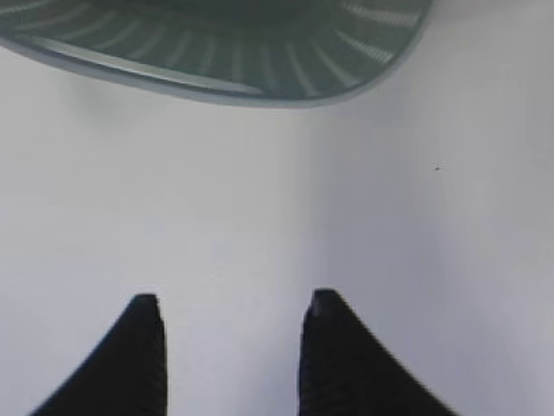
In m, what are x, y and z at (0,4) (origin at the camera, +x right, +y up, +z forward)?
(-0.085, 0.063, 0.204)

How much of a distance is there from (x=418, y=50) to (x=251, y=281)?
11.7cm

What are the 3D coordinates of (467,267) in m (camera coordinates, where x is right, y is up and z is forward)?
(0.079, -0.025, 0.295)

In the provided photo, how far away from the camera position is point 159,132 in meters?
0.28

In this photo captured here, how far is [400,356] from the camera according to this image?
303 mm

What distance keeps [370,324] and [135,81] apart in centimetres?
16.7

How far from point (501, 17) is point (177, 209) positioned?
0.15 meters

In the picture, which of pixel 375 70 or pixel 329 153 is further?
pixel 329 153

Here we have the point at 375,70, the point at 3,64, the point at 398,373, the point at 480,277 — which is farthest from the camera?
the point at 480,277

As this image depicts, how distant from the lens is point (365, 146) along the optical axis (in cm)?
28.0

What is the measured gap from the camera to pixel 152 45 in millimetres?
227

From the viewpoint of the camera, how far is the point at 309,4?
265mm

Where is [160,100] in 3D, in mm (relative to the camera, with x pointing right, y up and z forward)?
(-47, 43, 271)

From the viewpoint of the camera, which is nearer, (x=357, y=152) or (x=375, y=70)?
(x=375, y=70)

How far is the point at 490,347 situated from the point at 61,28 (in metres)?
0.22

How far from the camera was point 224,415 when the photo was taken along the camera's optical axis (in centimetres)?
30.7

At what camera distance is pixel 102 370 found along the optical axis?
0.09 m

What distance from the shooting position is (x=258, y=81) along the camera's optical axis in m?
0.20

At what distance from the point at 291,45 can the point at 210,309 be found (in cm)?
11.7

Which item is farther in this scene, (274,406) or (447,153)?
(274,406)

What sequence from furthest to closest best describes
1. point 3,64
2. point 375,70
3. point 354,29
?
point 3,64
point 354,29
point 375,70

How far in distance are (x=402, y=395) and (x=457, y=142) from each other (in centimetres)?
20.8

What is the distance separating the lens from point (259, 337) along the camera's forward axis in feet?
0.98
